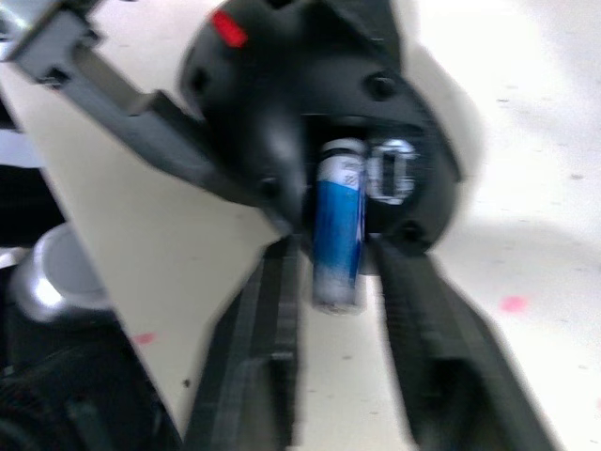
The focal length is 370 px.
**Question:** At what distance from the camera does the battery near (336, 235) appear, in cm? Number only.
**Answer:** 9.4

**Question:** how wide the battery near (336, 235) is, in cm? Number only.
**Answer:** 1.3

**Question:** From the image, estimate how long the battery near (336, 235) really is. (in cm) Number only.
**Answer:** 4.0

